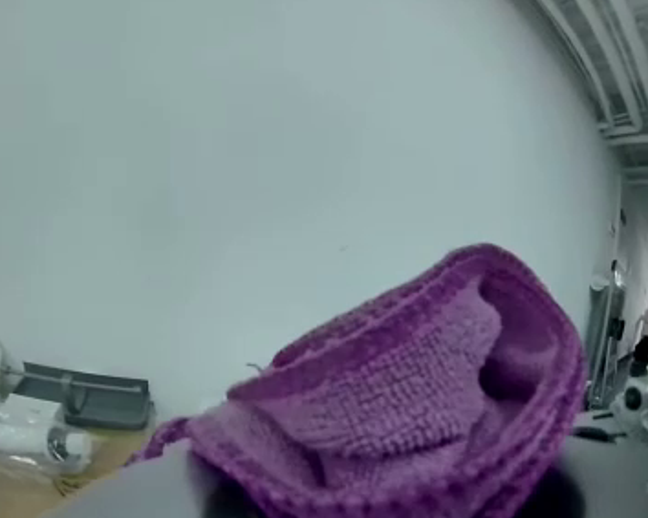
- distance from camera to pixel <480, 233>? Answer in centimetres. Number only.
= 90.0
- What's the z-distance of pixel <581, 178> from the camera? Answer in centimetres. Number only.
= 131.3
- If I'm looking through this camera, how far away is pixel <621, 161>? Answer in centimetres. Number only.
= 183.9
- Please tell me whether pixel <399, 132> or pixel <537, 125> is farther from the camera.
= pixel <537, 125>
